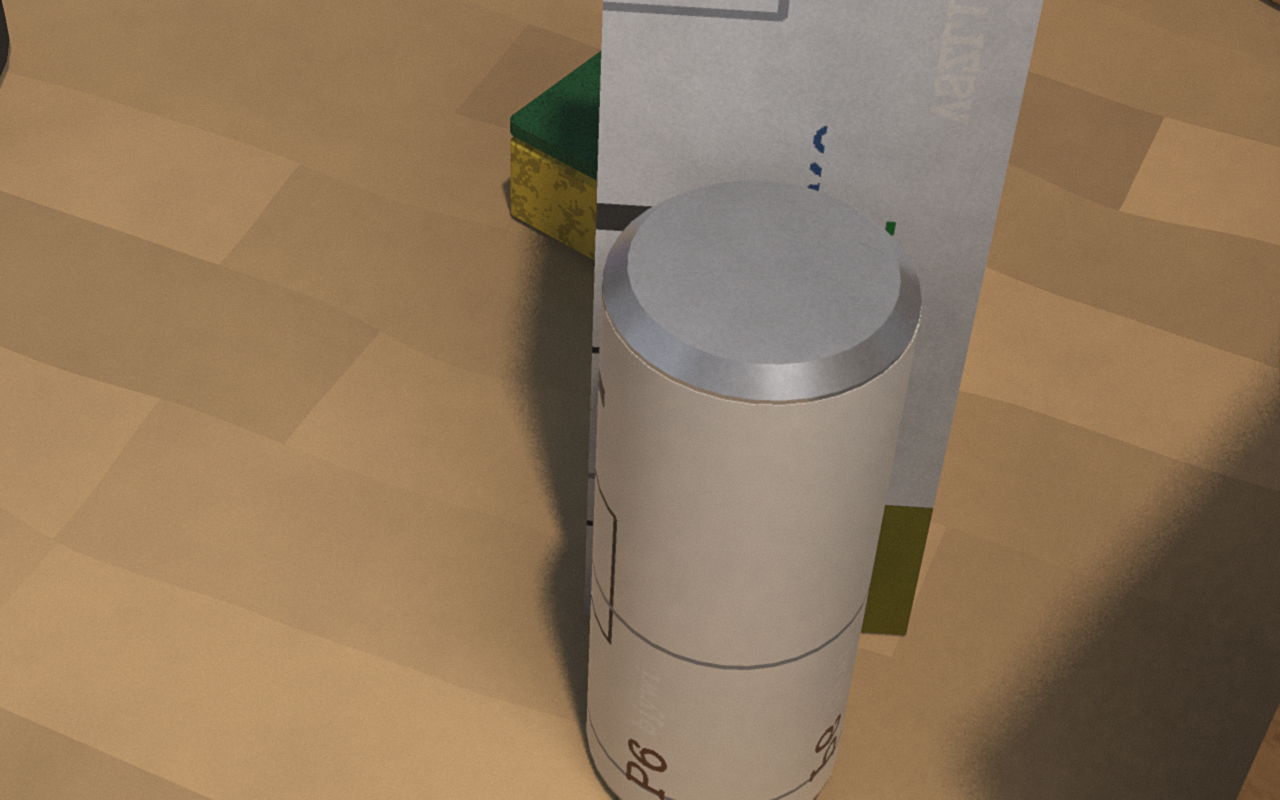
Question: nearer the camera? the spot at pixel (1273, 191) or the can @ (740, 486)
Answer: can @ (740, 486)

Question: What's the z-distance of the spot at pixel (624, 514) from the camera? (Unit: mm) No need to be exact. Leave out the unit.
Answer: 354

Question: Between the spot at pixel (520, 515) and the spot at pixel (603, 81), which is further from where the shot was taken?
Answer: spot at pixel (520, 515)

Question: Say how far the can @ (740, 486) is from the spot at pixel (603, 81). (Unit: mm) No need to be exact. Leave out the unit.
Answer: 73

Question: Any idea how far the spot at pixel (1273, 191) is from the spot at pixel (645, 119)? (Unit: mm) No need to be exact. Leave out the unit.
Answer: 276

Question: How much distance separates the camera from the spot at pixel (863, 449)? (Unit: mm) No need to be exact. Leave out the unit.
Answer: 336

